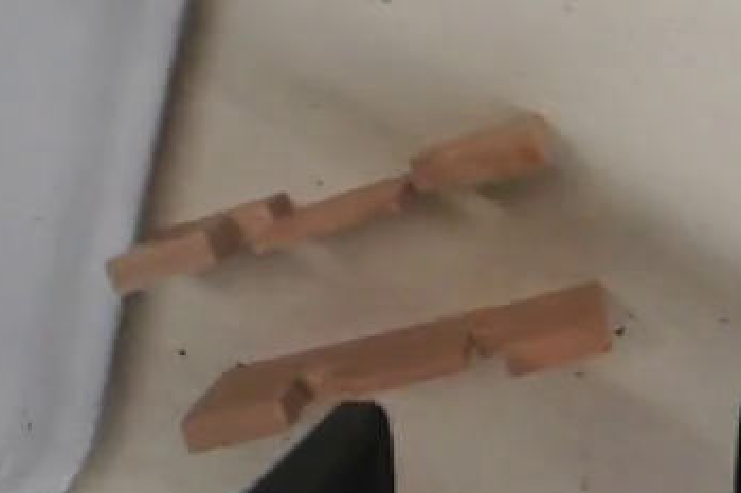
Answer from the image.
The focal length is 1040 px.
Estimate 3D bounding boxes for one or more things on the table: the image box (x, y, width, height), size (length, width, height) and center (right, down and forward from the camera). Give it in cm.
1. orange notched block: [106, 216, 137, 80]; [1.9, 0.7, 2.4]; [-3.2, 0.0, 19.3] cm
2. orange notched block: [468, 281, 138, 74]; [2.5, 0.5, 1.7]; [3.1, 1.3, 18.9] cm

